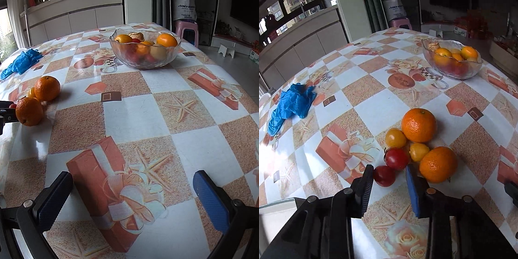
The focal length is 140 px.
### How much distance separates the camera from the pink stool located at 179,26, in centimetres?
119.0 centimetres.

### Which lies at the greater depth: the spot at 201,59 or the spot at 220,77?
The spot at 201,59.

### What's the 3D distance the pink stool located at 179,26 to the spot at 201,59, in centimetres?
143.1 centimetres.

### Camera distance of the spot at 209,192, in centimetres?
7.6 centimetres.

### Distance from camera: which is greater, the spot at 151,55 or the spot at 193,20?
The spot at 193,20.

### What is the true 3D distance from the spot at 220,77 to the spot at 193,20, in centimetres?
162.8 centimetres.

